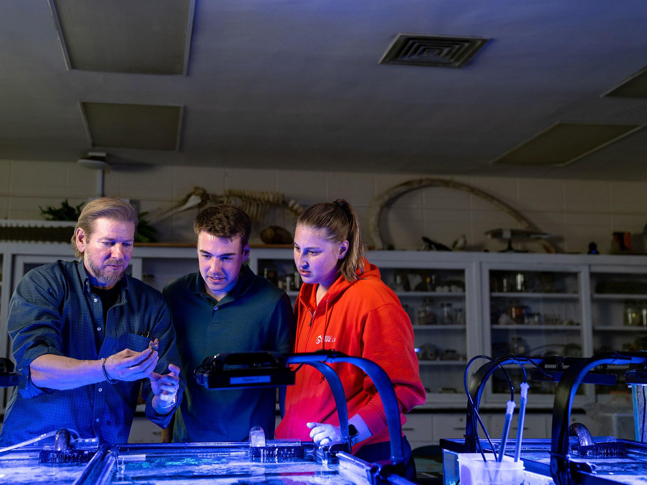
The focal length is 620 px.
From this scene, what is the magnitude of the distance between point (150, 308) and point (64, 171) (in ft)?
11.9

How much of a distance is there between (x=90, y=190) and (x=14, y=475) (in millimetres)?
4246

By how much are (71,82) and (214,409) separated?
2.24m

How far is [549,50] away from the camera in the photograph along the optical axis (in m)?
3.10

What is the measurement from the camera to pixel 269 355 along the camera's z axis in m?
1.24

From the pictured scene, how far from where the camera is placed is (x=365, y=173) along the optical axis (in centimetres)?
554

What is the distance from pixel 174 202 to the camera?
17.3ft

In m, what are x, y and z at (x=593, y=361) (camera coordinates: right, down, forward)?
(0.52, 0.23, 1.20)

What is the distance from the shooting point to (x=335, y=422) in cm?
183

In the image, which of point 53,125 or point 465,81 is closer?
point 465,81

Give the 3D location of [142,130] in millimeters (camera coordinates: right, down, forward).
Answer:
(-1245, -771, 4284)

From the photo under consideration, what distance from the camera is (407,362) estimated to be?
5.79ft

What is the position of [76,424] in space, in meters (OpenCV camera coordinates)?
(-0.74, 0.54, 1.86)

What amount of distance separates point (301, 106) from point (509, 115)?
1.33 metres

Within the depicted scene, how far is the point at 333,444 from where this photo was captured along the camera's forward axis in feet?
4.70

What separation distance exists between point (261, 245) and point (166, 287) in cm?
259

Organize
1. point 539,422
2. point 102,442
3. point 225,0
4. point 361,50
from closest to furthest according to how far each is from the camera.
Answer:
1. point 102,442
2. point 225,0
3. point 361,50
4. point 539,422

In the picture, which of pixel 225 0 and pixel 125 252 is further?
pixel 225 0

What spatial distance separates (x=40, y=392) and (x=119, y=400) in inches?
9.2

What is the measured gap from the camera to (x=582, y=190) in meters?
5.84

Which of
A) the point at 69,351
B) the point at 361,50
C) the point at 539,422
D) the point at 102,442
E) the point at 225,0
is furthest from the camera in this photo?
the point at 539,422

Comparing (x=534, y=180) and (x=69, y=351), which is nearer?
(x=69, y=351)

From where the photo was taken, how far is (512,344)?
17.4ft
